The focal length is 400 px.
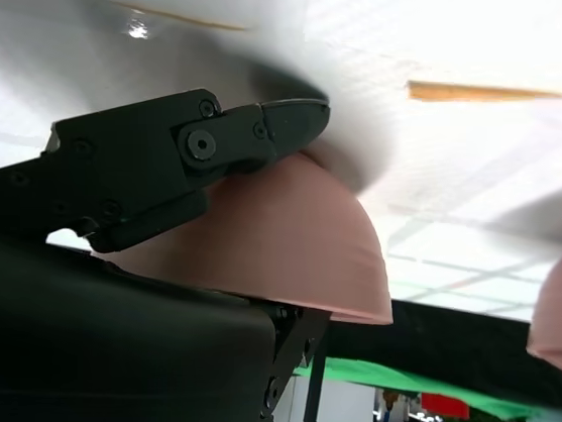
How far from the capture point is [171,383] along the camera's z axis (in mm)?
67

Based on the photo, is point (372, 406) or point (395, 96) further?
point (372, 406)

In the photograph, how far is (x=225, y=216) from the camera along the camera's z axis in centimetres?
12.2

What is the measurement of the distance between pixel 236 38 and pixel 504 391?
912 millimetres

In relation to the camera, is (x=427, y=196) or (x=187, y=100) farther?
(x=427, y=196)

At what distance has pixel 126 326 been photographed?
63 mm

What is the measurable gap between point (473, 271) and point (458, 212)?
0.146 m

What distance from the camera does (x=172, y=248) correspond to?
118mm

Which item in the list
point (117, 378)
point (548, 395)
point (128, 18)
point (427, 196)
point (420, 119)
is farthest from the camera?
point (548, 395)

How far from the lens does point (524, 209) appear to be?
0.199m

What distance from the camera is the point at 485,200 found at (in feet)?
0.645

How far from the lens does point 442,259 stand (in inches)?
12.36

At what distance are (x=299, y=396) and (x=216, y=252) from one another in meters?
1.895

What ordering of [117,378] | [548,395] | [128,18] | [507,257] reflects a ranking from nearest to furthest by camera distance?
[117,378] → [128,18] → [507,257] → [548,395]

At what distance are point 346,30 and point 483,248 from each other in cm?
22.0

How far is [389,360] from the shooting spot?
799mm

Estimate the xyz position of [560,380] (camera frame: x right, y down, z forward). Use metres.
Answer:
(0.567, 0.343, 0.797)

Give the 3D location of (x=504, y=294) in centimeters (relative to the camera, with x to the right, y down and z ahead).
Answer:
(23.2, 8.6, 40.9)

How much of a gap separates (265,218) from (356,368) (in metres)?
0.812

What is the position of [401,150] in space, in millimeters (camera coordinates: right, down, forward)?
(49, -24, 163)

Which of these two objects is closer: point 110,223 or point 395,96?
point 110,223

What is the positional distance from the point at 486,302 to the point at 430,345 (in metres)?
0.388

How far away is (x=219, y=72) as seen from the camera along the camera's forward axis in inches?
5.09
